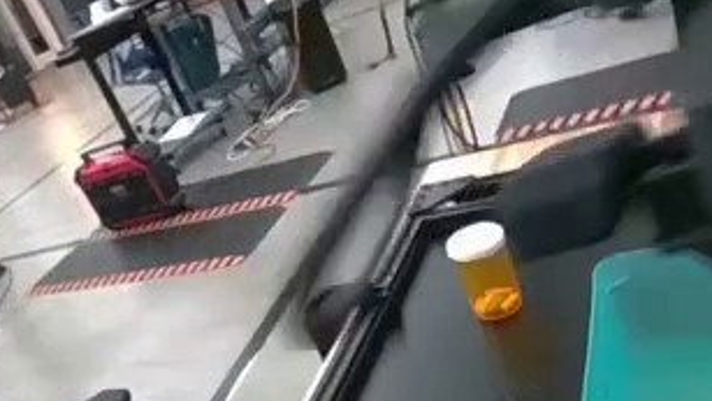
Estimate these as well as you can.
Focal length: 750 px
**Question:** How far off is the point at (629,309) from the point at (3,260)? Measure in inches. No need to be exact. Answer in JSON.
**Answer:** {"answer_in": 175}

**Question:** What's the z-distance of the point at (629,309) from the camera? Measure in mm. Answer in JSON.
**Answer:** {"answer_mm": 513}

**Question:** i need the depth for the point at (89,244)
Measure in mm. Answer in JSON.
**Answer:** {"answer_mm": 4008}

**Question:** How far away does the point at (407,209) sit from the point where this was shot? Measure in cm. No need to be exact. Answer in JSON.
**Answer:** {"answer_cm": 81}

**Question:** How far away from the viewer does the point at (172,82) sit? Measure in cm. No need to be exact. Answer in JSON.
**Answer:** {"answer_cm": 474}

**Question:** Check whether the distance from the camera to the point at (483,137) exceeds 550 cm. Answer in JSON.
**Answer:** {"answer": false}

